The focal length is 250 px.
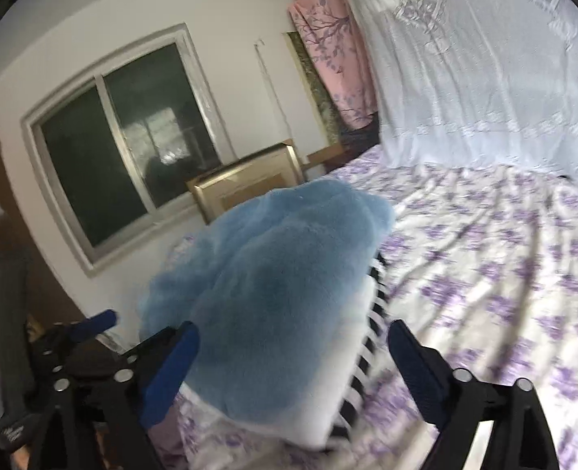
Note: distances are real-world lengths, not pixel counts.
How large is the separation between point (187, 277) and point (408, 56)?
0.902 m

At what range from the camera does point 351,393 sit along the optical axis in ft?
0.594

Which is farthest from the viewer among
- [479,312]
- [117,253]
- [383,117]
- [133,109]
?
[117,253]

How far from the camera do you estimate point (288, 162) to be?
4.757 ft

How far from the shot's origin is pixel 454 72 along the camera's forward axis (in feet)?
1.693

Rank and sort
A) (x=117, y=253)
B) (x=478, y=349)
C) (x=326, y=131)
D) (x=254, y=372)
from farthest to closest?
(x=326, y=131), (x=117, y=253), (x=478, y=349), (x=254, y=372)

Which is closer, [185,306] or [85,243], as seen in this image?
[185,306]

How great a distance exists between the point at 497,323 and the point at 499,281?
8.0cm

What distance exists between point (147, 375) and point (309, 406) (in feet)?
0.413

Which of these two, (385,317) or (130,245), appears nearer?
(385,317)

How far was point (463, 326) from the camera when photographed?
0.242 meters

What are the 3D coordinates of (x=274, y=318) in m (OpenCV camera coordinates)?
(-0.009, 0.051, 0.148)

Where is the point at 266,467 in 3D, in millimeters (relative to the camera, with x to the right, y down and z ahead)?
(-25, 226, 166)

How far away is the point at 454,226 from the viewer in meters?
0.415

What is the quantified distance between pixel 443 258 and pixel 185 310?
1.251 ft

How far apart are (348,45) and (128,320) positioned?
83.55 inches

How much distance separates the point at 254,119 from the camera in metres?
1.369

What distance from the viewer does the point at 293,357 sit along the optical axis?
13.9 cm

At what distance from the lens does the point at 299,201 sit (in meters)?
0.251

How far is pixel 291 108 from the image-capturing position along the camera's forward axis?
4.550 ft

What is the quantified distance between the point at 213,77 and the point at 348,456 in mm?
1606

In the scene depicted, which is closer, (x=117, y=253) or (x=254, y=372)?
(x=254, y=372)

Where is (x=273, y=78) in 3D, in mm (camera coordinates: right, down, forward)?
(-94, -935, 1282)
